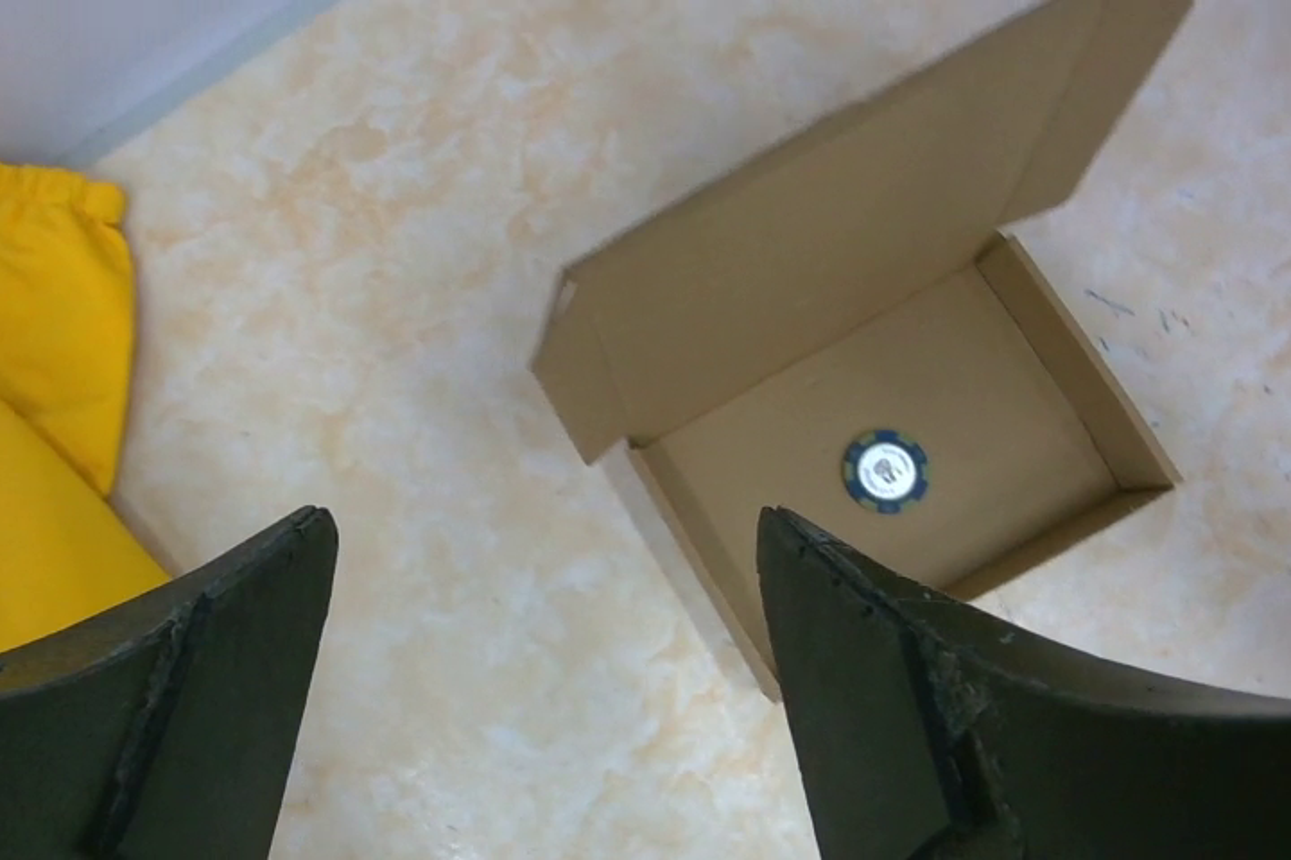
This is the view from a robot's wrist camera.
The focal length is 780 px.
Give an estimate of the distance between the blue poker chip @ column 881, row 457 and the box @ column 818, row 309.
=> 86 mm or so.
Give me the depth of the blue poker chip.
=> 372 mm or so.
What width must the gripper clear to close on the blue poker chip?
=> Roughly 39 mm.
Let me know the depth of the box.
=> 337 mm or so.
